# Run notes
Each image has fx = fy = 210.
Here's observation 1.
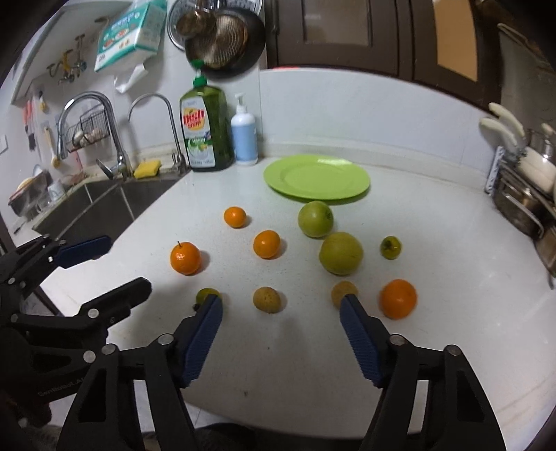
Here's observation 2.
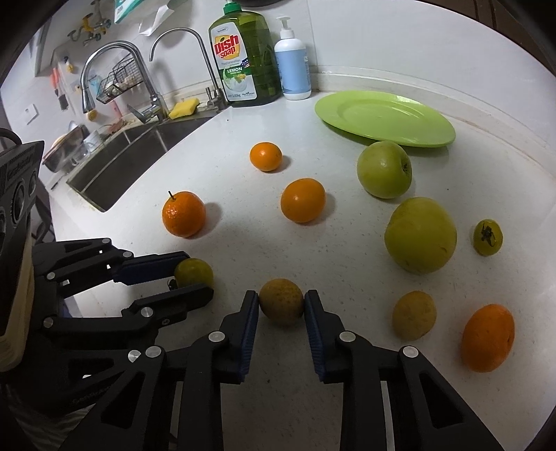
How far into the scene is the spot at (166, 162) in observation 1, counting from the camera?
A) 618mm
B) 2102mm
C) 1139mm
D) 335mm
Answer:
A) 618mm
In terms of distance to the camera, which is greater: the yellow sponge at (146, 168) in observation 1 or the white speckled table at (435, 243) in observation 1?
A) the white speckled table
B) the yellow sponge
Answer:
B) the yellow sponge
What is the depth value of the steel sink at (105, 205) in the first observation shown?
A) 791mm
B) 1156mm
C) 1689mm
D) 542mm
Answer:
D) 542mm
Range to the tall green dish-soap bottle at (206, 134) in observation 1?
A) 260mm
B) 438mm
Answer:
B) 438mm
